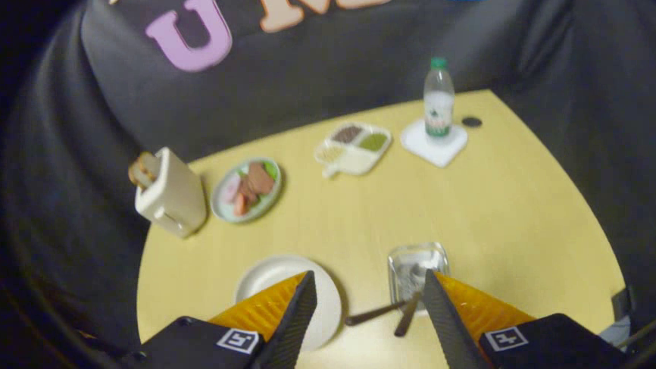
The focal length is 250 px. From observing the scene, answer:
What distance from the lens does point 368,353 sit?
0.925 feet

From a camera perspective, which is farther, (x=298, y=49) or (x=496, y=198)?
(x=298, y=49)

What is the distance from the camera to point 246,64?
1.961 ft

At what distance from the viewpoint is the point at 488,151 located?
0.461m

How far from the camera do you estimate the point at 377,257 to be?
1.280 feet

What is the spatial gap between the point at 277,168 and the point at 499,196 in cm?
49.5

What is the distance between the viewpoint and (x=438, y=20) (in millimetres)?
458

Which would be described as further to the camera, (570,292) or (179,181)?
(179,181)

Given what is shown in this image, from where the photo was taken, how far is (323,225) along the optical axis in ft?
1.553

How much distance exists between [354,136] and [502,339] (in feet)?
1.968

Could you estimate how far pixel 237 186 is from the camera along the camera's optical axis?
60.5cm

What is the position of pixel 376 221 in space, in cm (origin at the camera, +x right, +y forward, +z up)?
(8.6, 43.9, -7.7)

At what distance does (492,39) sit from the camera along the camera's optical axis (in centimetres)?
45.7

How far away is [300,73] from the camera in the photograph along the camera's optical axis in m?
0.628

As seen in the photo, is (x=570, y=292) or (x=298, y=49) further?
(x=298, y=49)

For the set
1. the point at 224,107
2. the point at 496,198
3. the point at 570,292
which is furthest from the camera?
the point at 224,107

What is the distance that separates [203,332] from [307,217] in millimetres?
434

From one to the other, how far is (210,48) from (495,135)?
808mm

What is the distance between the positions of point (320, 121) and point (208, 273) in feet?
1.920

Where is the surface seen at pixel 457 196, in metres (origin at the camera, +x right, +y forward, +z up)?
(0.239, 0.415, -0.026)

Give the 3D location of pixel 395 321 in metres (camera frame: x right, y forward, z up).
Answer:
(0.089, 0.306, -0.235)

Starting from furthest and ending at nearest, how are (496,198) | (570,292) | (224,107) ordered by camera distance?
(224,107) > (496,198) > (570,292)

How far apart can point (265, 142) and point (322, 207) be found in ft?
1.241
